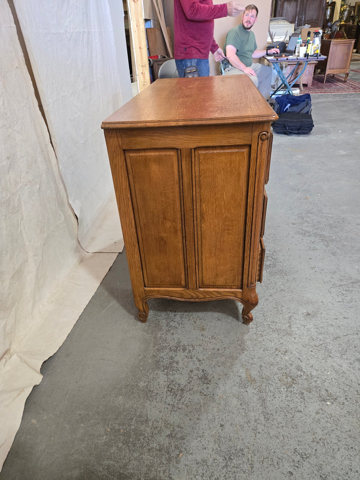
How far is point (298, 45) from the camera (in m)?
5.326
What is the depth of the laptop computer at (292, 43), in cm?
530.5
